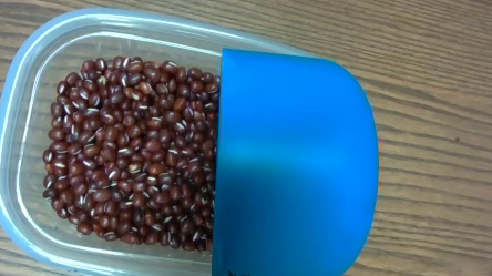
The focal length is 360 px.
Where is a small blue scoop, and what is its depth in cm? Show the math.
Location: (297, 135)
Edges: (217, 167), (378, 174)
Size in pixels = √((378 − 217)² + (174 − 167)²) = 161 px
Real size ≈ 4.5 cm
Depth = focal length × real size ÷ size in pixels = 360 × 4.5 ÷ 161 = 10.1 cm
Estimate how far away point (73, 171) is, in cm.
17.1
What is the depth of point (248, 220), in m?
0.10
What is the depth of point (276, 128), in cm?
9.8
